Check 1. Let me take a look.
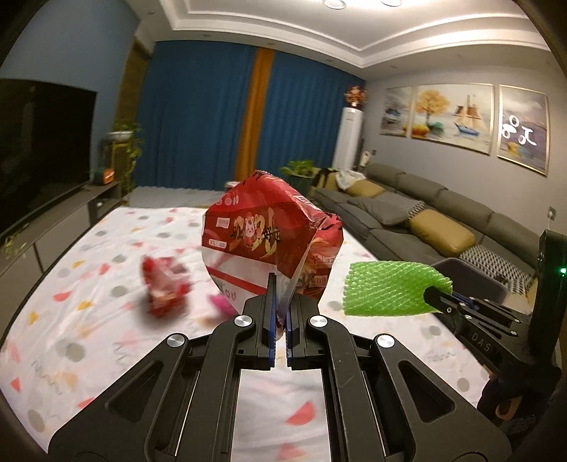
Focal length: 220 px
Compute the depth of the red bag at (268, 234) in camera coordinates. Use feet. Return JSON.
{"result_ft": 0.4}
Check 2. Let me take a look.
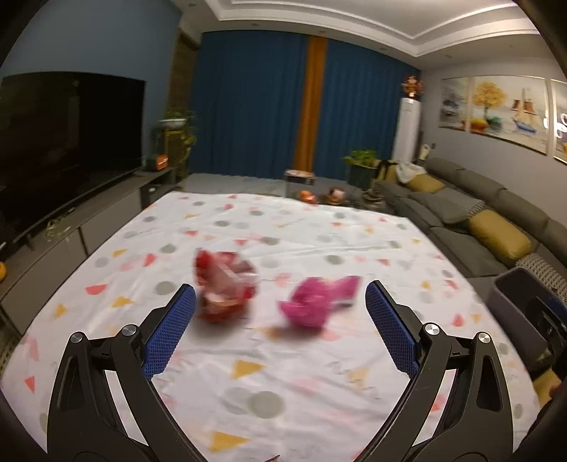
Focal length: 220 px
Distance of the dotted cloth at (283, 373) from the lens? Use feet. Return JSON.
{"result_ft": 0.6}
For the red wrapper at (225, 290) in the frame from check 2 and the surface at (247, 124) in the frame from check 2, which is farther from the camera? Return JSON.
{"result": "surface at (247, 124) in the frame from check 2"}
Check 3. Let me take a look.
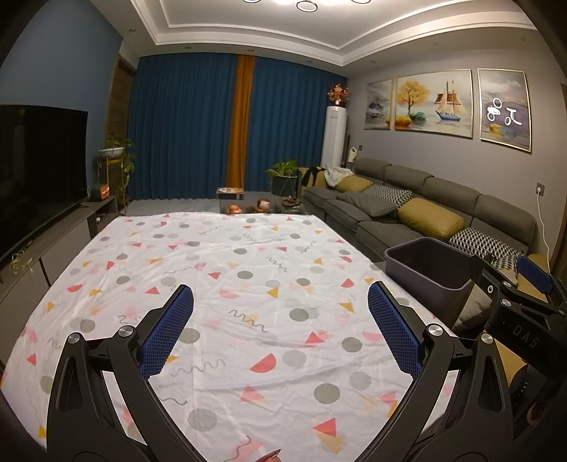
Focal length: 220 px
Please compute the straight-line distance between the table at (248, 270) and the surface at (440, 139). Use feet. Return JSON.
{"result_ft": 7.9}
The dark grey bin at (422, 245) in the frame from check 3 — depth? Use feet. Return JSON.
{"result_ft": 1.8}
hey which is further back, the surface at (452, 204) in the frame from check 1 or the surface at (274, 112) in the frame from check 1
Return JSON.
{"result": "surface at (274, 112) in the frame from check 1"}
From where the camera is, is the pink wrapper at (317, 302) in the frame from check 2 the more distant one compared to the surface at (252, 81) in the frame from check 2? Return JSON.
{"result": false}
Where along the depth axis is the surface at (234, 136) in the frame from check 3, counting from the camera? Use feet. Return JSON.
{"result_ft": 10.0}
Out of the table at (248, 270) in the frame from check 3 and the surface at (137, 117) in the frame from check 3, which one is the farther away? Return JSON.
{"result": "surface at (137, 117) in the frame from check 3"}
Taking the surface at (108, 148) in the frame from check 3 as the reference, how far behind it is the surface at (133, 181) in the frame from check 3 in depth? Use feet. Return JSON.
{"result_ft": 3.8}
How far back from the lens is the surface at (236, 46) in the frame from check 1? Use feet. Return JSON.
{"result_ft": 7.8}
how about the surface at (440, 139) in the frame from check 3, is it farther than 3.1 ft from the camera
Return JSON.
{"result": true}
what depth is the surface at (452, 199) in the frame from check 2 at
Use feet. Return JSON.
{"result_ft": 5.3}
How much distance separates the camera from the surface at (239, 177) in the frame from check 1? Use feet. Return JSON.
{"result_ft": 10.5}
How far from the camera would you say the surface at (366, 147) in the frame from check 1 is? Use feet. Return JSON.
{"result_ft": 10.5}
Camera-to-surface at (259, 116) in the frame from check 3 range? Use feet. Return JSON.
{"result_ft": 10.0}
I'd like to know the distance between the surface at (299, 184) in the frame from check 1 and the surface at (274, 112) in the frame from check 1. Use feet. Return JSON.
{"result_ft": 6.9}
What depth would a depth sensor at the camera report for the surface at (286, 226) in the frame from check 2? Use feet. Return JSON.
{"result_ft": 1.6}
